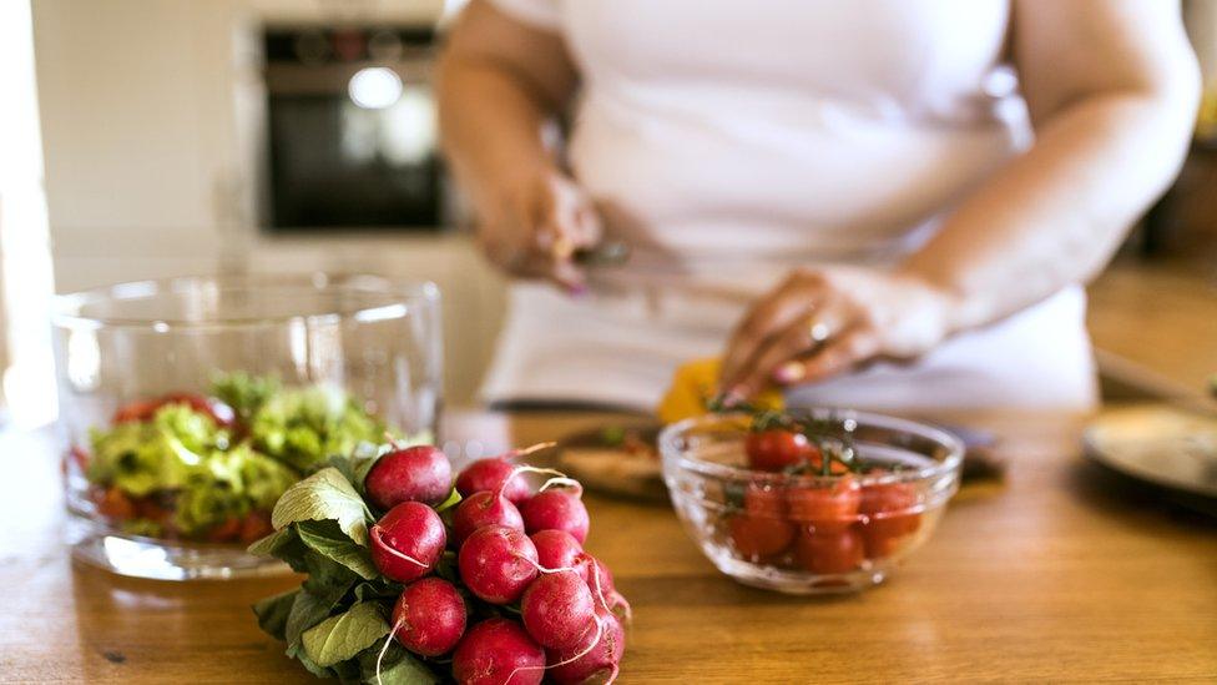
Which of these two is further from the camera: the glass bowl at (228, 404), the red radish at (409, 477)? glass bowl
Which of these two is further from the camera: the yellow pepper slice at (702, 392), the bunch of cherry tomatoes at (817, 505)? yellow pepper slice
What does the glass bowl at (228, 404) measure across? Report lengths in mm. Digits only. 197
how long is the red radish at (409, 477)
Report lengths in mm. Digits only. 35
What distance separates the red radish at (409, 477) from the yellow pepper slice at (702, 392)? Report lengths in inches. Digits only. 11.7
